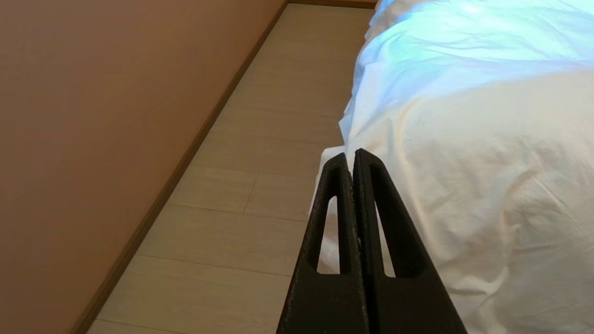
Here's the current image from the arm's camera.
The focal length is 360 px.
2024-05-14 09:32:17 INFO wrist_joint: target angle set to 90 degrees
which one closer to camera, the duvet located at (520, 170) or the surface at (164, 85)?
The duvet located at (520, 170)

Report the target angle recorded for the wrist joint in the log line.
The wrist joint's target angle was set to 90 degrees.

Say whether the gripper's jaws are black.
Yes, they are black.

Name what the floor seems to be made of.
Wood or wood-look planks

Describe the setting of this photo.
It looks like a bedroom, with a narrow strip of floor between a wall and what seems to be a bed.

Distance of the surface at (195, 118) from camera < 0.64 metres? Reply YES or NO.
NO

